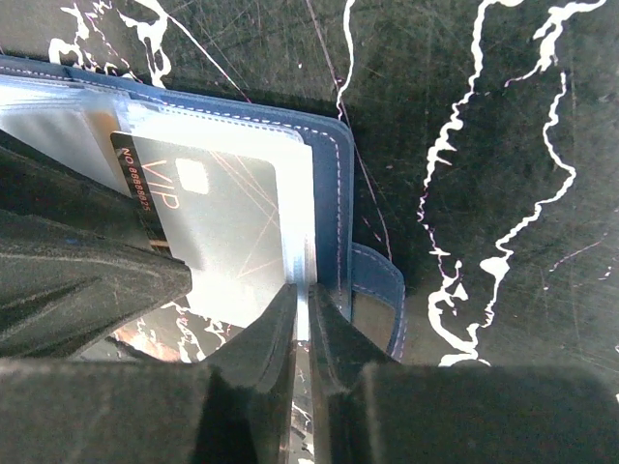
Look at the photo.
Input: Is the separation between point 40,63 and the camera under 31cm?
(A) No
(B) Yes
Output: B
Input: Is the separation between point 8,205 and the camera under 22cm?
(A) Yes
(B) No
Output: A
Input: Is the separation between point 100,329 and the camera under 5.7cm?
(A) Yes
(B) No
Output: B
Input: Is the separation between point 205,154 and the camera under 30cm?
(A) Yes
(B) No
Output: A
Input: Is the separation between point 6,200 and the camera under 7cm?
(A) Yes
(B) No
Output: B
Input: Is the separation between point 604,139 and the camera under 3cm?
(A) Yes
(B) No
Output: B
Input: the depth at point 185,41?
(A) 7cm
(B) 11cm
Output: B
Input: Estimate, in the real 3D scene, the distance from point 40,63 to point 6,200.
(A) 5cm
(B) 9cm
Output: A
